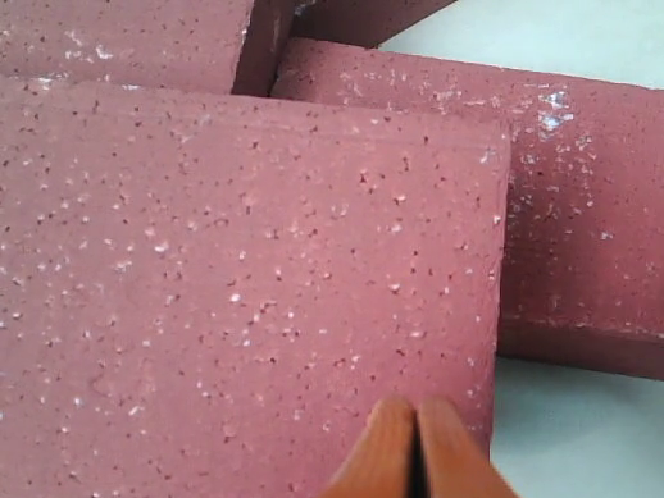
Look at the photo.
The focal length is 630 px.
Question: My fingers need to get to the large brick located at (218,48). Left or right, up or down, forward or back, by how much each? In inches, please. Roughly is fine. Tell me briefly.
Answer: 3 inches left, 3 inches up and 6 inches forward to reach the large brick located at (218,48).

